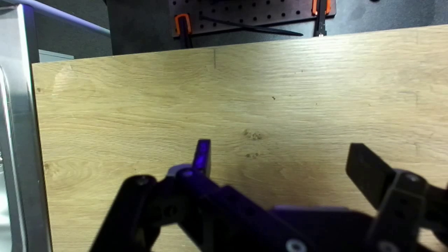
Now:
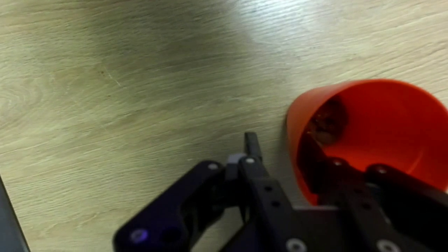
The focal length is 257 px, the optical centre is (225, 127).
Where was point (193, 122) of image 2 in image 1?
hidden
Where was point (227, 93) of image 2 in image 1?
hidden
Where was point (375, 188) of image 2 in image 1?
on the gripper
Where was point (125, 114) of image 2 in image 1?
hidden
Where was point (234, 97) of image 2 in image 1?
hidden
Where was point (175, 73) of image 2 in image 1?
hidden
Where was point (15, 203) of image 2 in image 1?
[54, 242]
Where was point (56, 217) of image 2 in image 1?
out of view
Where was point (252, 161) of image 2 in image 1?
on the gripper
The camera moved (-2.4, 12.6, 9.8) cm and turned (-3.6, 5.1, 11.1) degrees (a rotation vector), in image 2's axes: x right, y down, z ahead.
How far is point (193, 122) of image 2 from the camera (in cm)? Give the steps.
In image 1: hidden, so can't triangulate
Depth by eye: about 27.5 cm
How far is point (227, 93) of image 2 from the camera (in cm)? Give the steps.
In image 1: hidden, so can't triangulate
Depth by eye: about 26.6 cm
